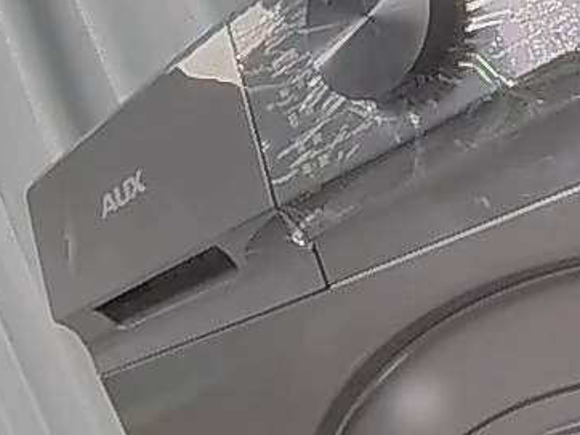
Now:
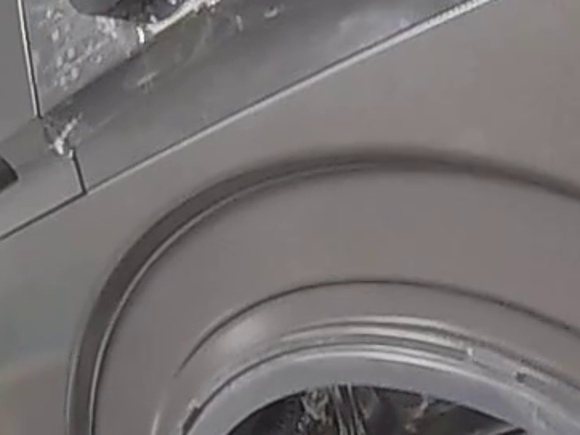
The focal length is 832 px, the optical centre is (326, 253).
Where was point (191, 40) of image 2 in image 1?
[477, 126]
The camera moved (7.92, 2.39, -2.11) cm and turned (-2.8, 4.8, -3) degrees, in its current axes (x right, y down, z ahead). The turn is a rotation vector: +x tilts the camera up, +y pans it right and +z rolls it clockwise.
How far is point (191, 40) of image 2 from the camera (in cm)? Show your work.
Same point in image 1: (477, 126)
Lens distortion: small
With the camera's turn undone = (477, 126) rotated by (2.8, -4.8, 3) degrees = (414, 92)
Shift in x = 414 - 191 = 223 px
Pixels from centre = 414 - 326 = 88 px
Depth = (focal length * move right - pixels from centre * move ahead) / shift = (832 * 7.92 - 88 * (-2.11)) / 223 = (6589.44 - (-185.68)) / 223 = 6775.12 / 223 = 30.4 cm
